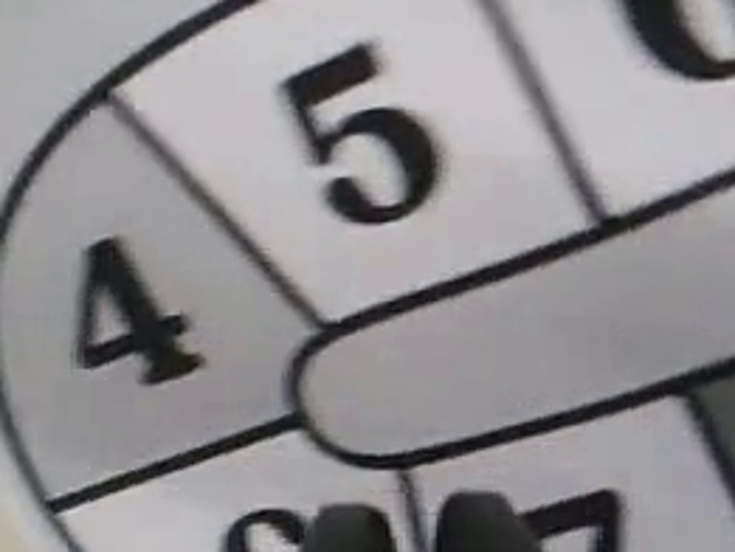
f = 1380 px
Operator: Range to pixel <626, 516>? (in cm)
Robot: 19.4cm
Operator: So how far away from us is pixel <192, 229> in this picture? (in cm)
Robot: 19.6cm
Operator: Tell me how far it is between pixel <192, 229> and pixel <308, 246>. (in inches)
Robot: 0.7in
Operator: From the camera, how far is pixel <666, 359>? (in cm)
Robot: 18.4cm
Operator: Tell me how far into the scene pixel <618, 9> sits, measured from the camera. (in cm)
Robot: 17.0cm
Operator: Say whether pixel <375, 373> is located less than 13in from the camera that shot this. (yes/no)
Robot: yes
